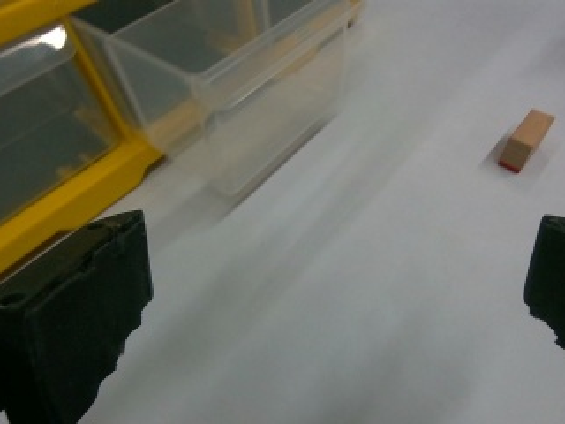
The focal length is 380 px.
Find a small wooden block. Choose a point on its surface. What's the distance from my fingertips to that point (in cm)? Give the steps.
Where the fingertips would meet: at (334, 237), depth ≈ 11.4 cm
Small wooden block: at (527, 136), depth ≈ 23.4 cm
Ahead = object depth − fingertip depth = 23.4 − 11.4 = 12.0 cm
Right of the fingertips ≈ 12.8 cm
Down from the fingertips ≈ -5.4 cm
Straight-line distance = √(ahead² + right² + down²) = √(12.0² + 12.8² + (-5.4)²) = 18.4 cm
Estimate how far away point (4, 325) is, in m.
0.054
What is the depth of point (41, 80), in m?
0.197
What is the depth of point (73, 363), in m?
0.063
